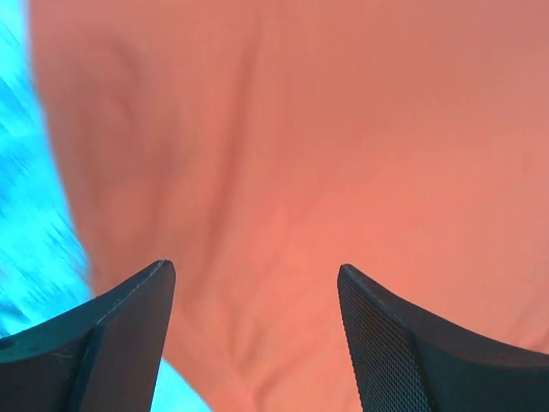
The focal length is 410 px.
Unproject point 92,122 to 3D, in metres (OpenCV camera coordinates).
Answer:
(-0.102, -0.047, 0.223)

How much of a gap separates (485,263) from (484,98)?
13.5 centimetres

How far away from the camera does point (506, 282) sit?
35.5cm

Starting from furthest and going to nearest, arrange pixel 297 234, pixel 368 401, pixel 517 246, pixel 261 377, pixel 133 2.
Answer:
pixel 517 246 → pixel 261 377 → pixel 297 234 → pixel 133 2 → pixel 368 401

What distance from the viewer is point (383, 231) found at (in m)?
0.302

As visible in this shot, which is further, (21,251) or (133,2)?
(21,251)

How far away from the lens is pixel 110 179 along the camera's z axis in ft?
0.774

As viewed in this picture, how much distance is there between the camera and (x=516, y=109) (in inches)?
11.80

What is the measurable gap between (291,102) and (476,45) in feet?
0.429

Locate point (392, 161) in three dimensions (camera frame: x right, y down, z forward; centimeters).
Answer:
(8.1, -3.0, 28.5)

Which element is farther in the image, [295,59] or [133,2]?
[295,59]

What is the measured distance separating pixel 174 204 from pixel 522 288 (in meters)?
0.311

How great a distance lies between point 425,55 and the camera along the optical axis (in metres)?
0.267

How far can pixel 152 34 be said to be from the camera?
219mm

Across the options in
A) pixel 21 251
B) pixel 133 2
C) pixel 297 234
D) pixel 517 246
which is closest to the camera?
pixel 133 2

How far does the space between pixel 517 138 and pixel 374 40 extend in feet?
0.458

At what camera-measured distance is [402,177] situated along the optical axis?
291 millimetres

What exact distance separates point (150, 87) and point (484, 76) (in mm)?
220

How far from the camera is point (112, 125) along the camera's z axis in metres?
0.227

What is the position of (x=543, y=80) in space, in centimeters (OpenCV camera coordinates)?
(19.0, -8.8, 29.8)

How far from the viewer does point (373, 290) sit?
114 millimetres

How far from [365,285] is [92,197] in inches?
7.11
